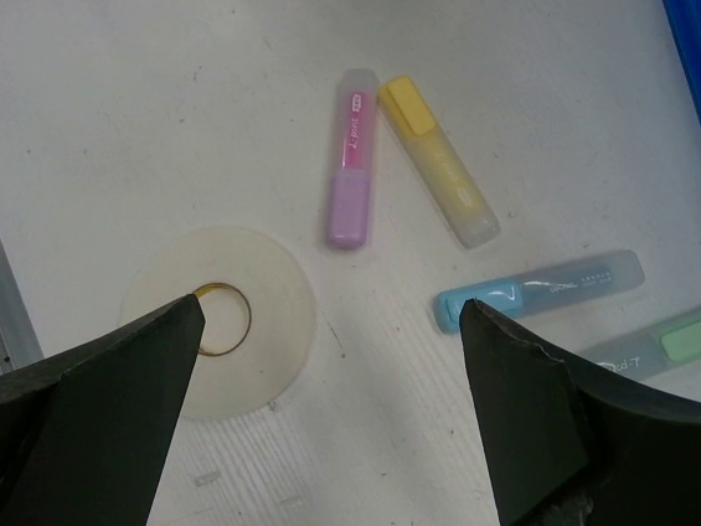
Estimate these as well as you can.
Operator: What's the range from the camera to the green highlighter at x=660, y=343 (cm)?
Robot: Somewhere near 26.1 centimeters.
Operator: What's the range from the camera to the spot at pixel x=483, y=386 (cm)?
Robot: Somewhere near 12.9 centimeters.
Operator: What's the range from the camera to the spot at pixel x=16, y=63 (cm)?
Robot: Somewhere near 33.1 centimeters.
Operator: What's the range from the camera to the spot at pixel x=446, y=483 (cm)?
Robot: Somewhere near 26.0 centimeters.
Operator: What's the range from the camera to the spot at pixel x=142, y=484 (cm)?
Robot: Somewhere near 11.2 centimeters.
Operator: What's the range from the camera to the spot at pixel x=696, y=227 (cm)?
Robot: Somewhere near 28.9 centimeters.
